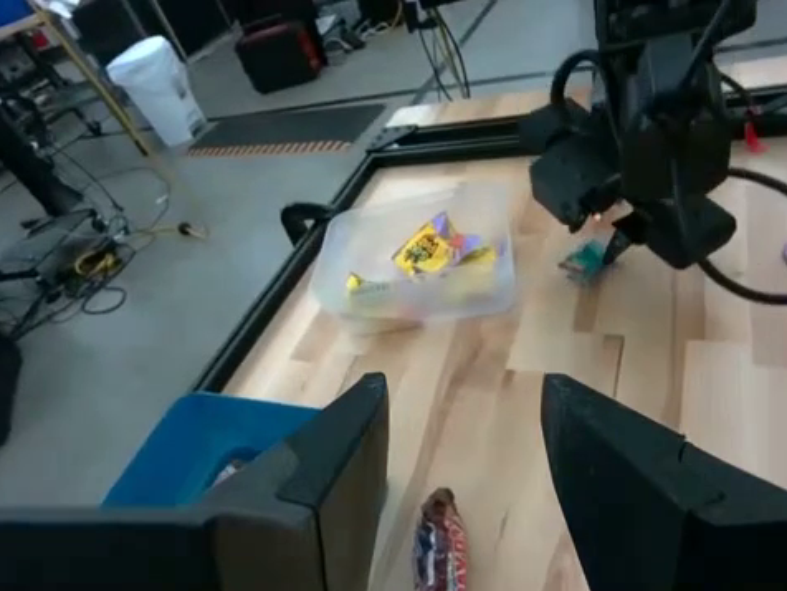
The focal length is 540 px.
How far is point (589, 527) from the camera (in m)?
0.083
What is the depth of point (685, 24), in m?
0.296
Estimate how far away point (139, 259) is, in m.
2.760
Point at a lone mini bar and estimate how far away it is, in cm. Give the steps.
Pixel: (440, 543)
Edge pixels: (415, 541), (467, 541)
Span in pixels = 467 − 415 = 52 px
Physical span ≈ 3.1 cm
Distance from the camera = focal length × physical span / span in pixels = 540 × 3.1 / 52 = 32.2 cm
